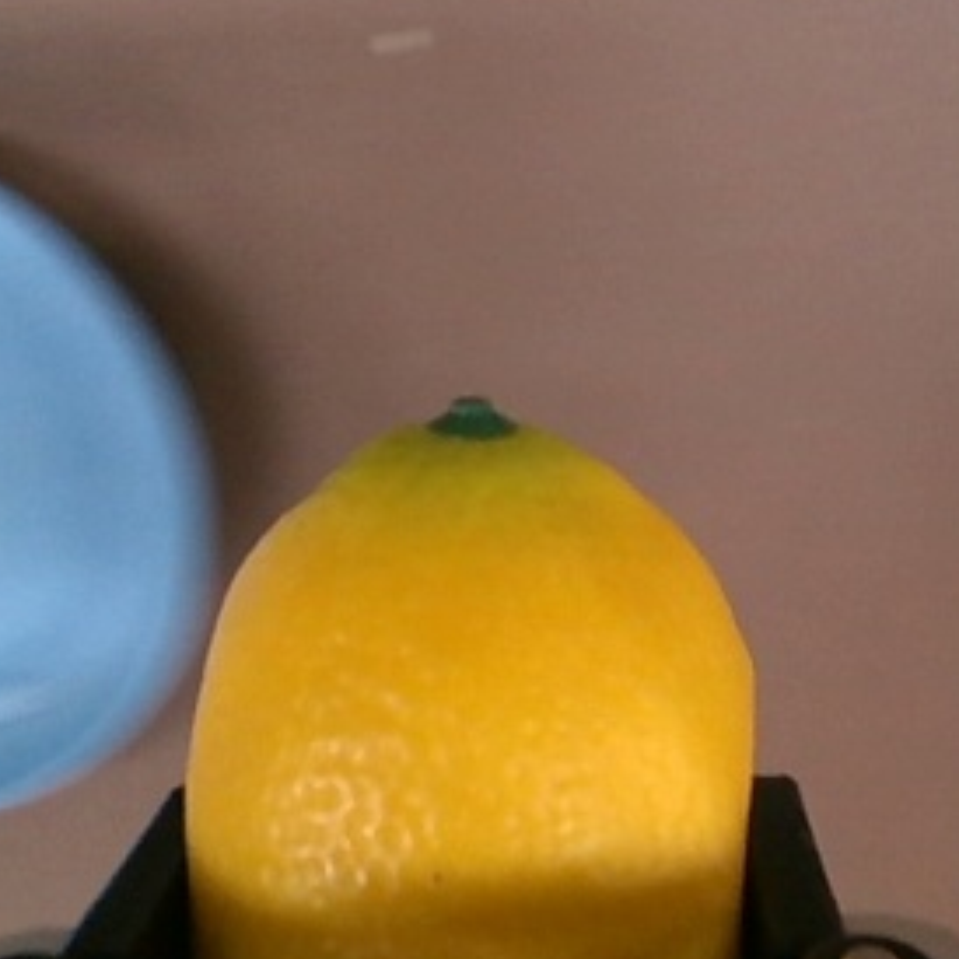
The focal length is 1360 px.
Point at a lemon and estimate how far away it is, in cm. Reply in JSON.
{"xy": [470, 757], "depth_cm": 12.2}
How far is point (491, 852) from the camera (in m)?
0.120
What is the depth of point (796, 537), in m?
0.369
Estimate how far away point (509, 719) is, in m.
0.123
